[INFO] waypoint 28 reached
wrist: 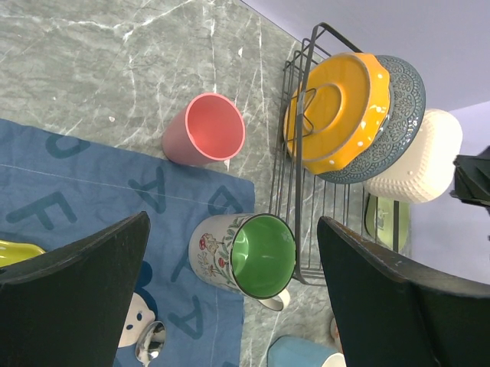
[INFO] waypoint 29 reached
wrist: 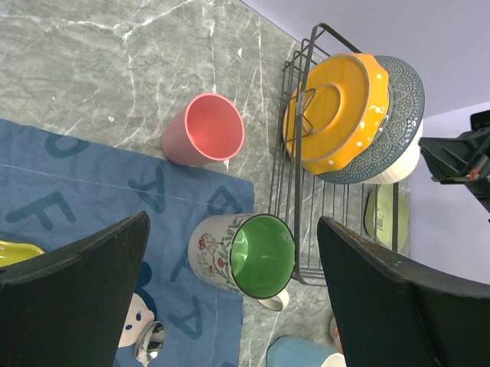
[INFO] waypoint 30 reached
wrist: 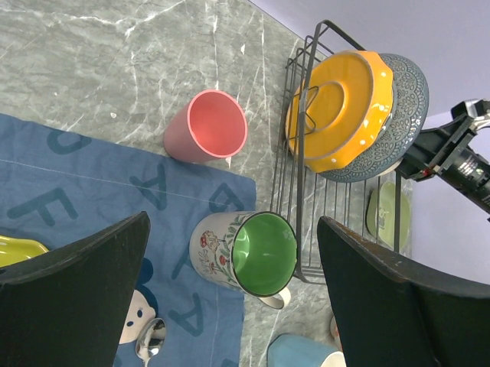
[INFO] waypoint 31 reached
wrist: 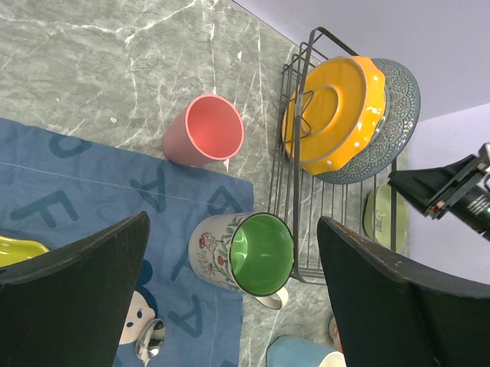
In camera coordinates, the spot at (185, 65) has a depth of 18.0 inches.
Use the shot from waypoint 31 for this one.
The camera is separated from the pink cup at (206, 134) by 16.2 inches.
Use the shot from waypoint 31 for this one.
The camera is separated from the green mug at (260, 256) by 16.9 inches.
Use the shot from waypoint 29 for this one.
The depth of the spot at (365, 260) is 3.5 inches.
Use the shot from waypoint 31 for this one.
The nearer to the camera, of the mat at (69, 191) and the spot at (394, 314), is the spot at (394, 314).
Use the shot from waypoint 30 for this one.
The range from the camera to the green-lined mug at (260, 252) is 16.8 inches.
